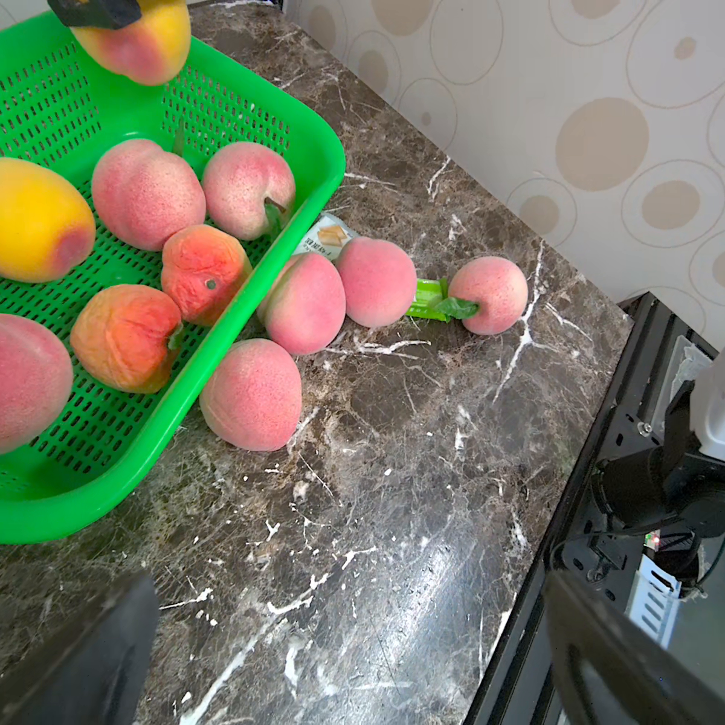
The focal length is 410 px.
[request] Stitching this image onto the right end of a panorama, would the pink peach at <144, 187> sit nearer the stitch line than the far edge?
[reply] yes
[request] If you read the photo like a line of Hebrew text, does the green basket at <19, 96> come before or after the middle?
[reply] after
